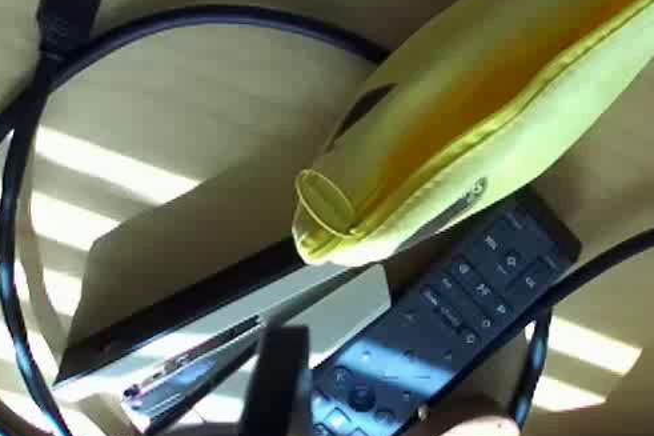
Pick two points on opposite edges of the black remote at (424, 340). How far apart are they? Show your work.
Real span ≈ 4.4 cm
Edges: (391, 306), (461, 378)
Span in pixels = √((461 - 391)² + (378 - 306)²) = 100 px
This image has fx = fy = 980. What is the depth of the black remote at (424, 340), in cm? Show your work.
Distance = focal length × real span / span in pixels = 980 × 4.4 / 100 = 43.1 cm
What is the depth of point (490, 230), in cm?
41.0
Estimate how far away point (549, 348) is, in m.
0.447
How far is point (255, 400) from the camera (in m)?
0.130
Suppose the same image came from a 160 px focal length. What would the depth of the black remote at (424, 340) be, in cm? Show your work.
Distance = focal length × real span / span in pixels = 160 × 4.4 / 100 = 7.0 cm
